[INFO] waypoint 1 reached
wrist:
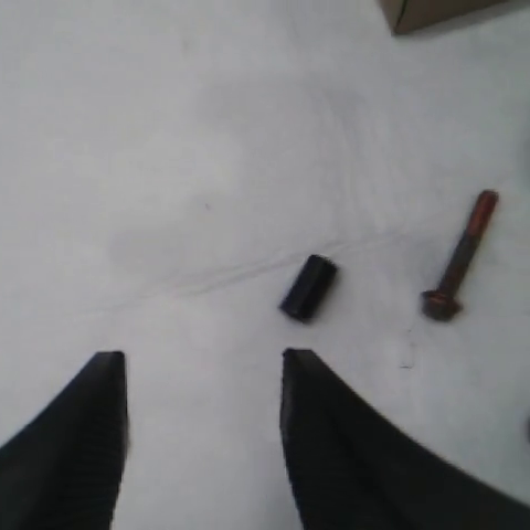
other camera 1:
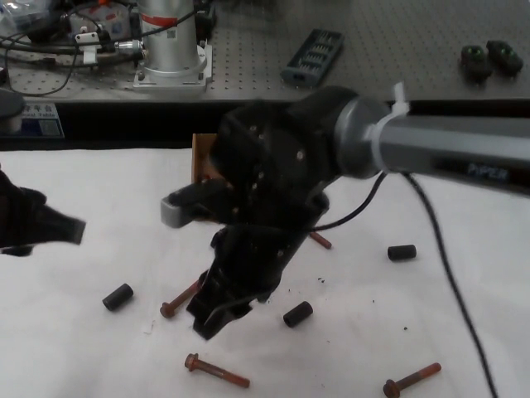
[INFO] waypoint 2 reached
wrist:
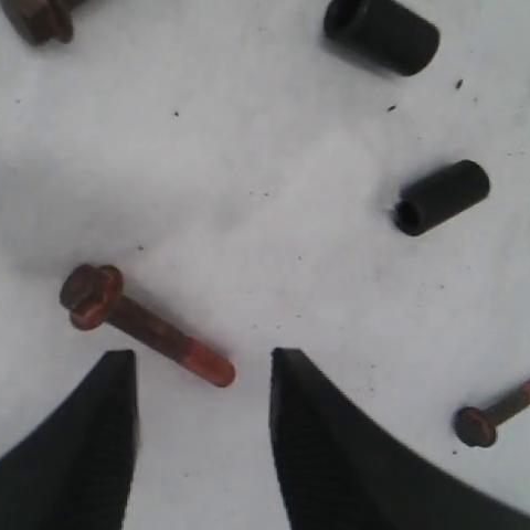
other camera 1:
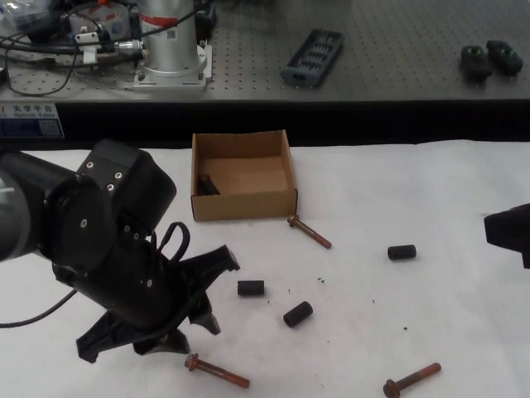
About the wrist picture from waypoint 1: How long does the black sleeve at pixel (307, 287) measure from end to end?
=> 37 millimetres
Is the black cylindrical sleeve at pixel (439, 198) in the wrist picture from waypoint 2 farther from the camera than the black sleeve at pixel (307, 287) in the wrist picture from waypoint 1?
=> no
